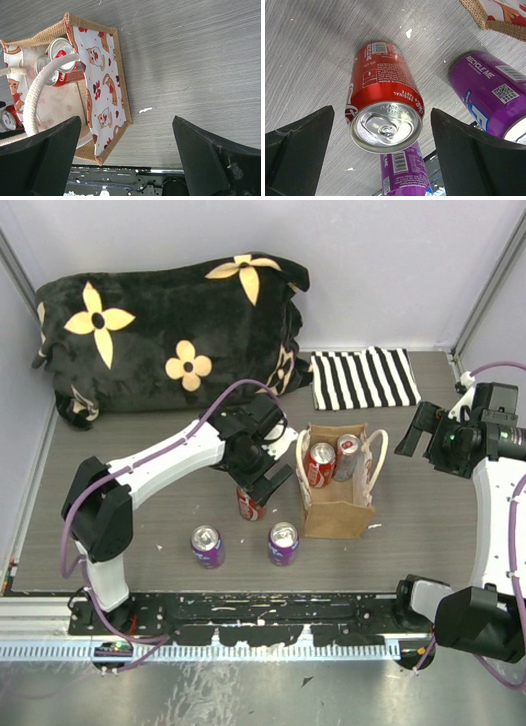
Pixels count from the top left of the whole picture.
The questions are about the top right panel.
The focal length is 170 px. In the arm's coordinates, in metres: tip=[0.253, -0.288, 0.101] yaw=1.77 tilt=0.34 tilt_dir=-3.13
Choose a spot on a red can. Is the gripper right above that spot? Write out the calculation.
Red can: at (384, 94)
Spot straight below the gripper: (381, 109)
Gap right in the picture ≈ 0.002 m
Gap up in the picture ≈ 0.028 m
Picture right, in the arm's axes = (cos(yaw), sin(yaw)) = (cos(1.77), sin(1.77)) = (-0.198, 0.980)
Picture up, in the arm's axes = (-sin(yaw), cos(yaw)) = (-0.980, -0.198)
Move = gap right × picture right + gap up × picture up = 0.002 × (-0.198, 0.980) + 0.028 × (-0.980, -0.198) = (-0.028, -0.004) m
New position = tip + move = (0.253, -0.288) + (-0.028, -0.004) = (0.225, -0.292) m
Length of the move = √((-0.028)² + (-0.004)²) = 0.028 m
Lined up (within 0.02 m)? 0.028 ≥ 0.02, so no
